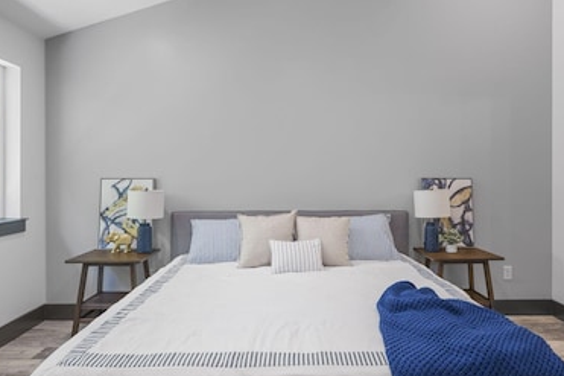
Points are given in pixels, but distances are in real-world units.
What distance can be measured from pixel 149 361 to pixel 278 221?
1822 millimetres

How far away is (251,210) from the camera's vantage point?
3907 millimetres

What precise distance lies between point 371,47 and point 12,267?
336 centimetres

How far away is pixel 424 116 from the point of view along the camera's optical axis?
3889 mm

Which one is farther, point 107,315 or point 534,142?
point 534,142

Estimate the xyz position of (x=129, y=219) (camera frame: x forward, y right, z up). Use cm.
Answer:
(394, -129, -27)

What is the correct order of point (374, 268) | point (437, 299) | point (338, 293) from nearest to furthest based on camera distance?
1. point (437, 299)
2. point (338, 293)
3. point (374, 268)

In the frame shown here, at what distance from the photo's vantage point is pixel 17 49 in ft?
12.0

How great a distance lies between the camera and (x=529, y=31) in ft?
12.6

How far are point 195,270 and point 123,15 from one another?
7.55 ft

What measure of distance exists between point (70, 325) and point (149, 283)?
1.52 meters

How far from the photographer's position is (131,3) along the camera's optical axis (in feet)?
12.4

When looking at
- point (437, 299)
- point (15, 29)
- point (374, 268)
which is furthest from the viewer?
point (15, 29)

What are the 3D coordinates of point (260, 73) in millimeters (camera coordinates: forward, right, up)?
(3922, -178, 975)

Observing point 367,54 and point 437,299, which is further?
point 367,54

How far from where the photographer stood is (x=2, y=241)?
3.44m

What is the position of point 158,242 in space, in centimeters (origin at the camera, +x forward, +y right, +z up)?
(396, -105, -47)

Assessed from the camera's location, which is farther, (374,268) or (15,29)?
(15,29)

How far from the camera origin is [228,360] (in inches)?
65.7

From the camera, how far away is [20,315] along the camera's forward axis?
3.65m

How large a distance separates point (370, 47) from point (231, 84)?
122 centimetres

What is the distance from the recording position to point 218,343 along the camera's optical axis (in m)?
1.81

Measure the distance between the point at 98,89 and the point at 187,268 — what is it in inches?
72.2
